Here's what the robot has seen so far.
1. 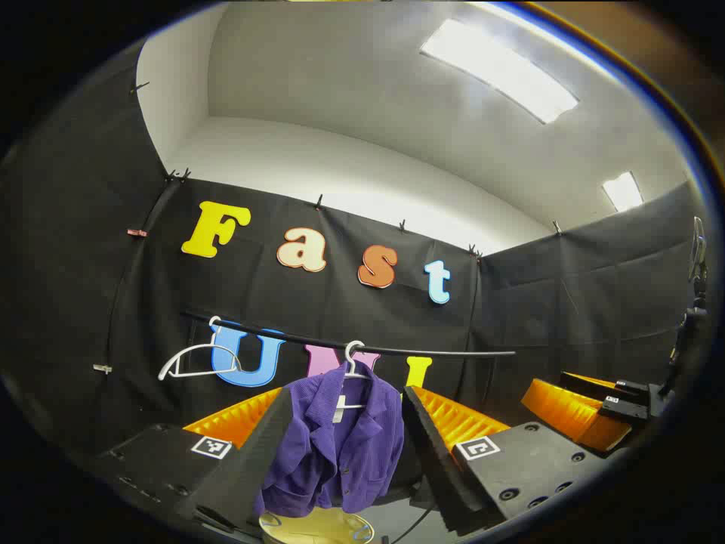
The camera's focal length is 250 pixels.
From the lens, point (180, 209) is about 0.9 meters away.
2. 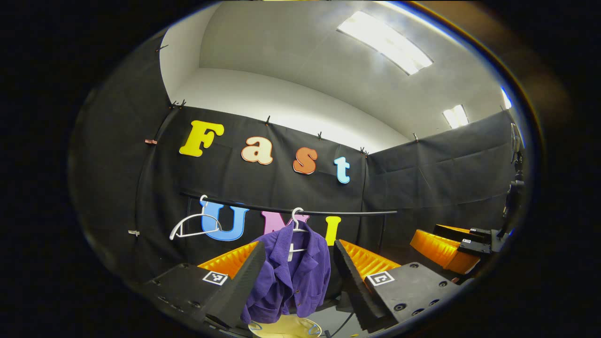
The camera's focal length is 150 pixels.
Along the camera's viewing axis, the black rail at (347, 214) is 0.5 meters out.
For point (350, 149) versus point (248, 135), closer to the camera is point (248, 135).
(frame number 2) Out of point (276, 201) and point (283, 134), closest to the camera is point (276, 201).
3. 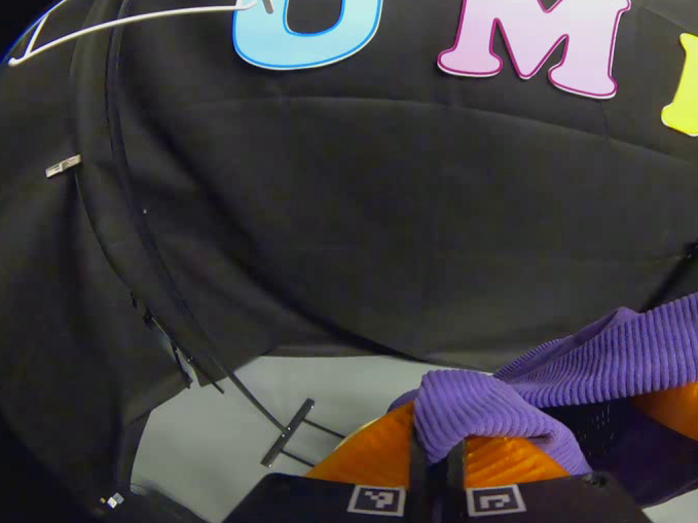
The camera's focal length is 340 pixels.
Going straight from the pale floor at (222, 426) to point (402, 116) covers 1.3 meters.
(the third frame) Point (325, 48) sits 0.4 meters from the camera.
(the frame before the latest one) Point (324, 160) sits 1.3 meters from the camera.
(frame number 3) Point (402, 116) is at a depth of 0.5 meters.
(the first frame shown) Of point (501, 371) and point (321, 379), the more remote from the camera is point (501, 371).
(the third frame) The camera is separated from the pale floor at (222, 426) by 1.1 meters.
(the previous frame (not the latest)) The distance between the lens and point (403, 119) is 2.2 meters.
